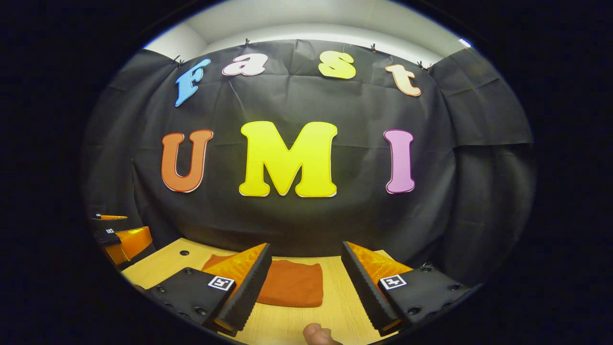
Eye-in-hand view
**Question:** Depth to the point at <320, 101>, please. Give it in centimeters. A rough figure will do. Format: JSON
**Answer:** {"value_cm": 58}

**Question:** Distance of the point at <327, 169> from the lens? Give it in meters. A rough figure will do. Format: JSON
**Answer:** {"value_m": 0.56}

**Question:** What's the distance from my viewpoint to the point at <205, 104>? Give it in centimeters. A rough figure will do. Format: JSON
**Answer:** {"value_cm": 52}

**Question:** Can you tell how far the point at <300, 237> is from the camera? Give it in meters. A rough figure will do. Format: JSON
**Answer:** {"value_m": 0.60}

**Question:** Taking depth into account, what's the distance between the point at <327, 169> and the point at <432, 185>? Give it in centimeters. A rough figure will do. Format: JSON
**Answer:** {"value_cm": 57}

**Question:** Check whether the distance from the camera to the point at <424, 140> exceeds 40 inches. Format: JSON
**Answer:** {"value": false}

